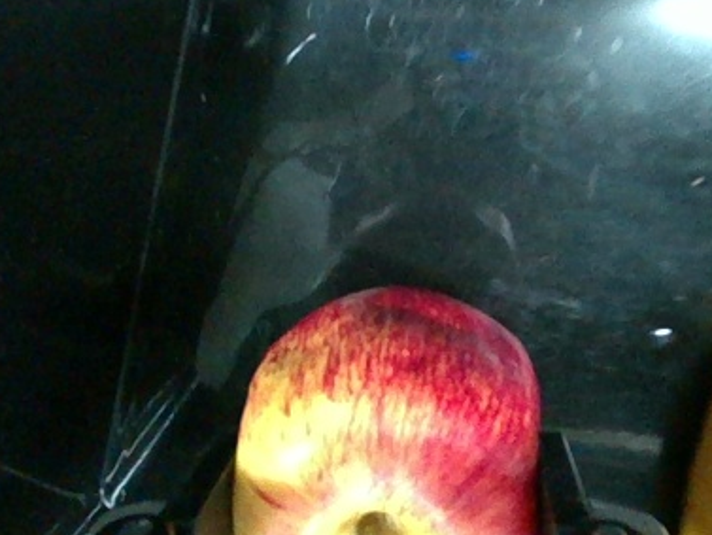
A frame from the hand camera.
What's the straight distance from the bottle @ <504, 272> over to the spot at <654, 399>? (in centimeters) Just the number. Not visible.
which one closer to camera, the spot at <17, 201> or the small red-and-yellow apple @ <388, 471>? small red-and-yellow apple @ <388, 471>
